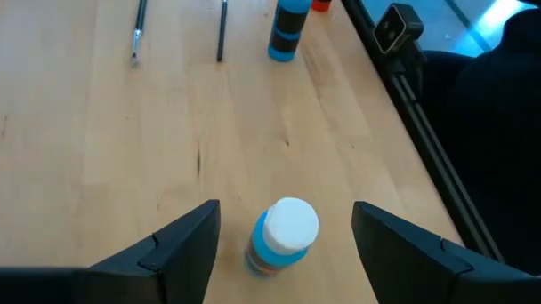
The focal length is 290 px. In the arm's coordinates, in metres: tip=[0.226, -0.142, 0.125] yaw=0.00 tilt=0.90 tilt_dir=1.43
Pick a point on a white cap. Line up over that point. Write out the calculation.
White cap: at (290, 223)
Spot straight below the gripper: (262, 247)
Offset right in the picture ≈ 0.012 m
Offset up in the picture ≈ 0.009 m
Picture right, in the arm's axes = (cos(yaw), sin(yaw)) = (cos(0.00), sin(0.00)) = (1.000, 0.000)
Picture up, in the arm's axes = (-sin(yaw), cos(yaw)) = (0.000, 1.000)
Move = offset right × picture right + offset up × picture up = 0.012 × (1.000, 0.000) + 0.009 × (0.000, 1.000) = (0.012, 0.009) m
Target = tip + move = (0.226, -0.142) + (0.012, 0.009) = (0.238, -0.133) m
Length of the move = √(0.012² + 0.009²) = 0.015 m
Already lined up (within 0.02 m)? 0.015 < 0.02, so yes
